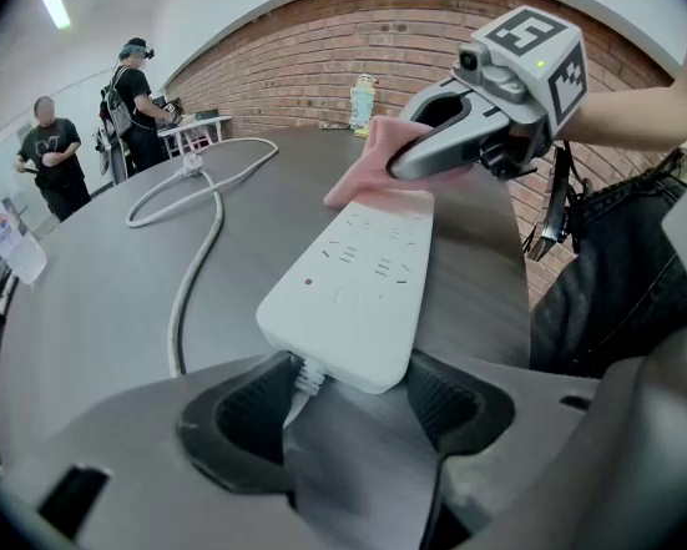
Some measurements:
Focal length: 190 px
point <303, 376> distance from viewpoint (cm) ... 10.9
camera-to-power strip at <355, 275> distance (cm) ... 12.0
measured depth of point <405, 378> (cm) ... 10.7
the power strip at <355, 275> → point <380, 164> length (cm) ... 9.5
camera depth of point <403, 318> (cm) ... 10.3
